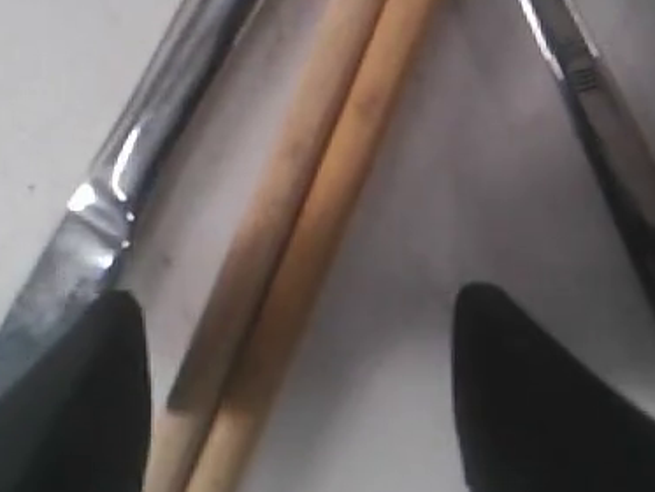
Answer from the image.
Question: Current distance from fingertips to the fork at pixel <604, 166>? [centimetres] Format: JSON
Answer: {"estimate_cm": 5.9}

Question: Estimate the sideways and vertical offset of the steel knife blade at pixel <204, 34> from the gripper's line of sight. [centimetres] Format: JSON Positive means right and up.
Answer: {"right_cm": -1.2, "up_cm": 4.5}

Question: Distance the end effector must still advance to draw even with the steel knife blade at pixel <204, 34>? [centimetres] Format: JSON
Answer: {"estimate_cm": 3.3}

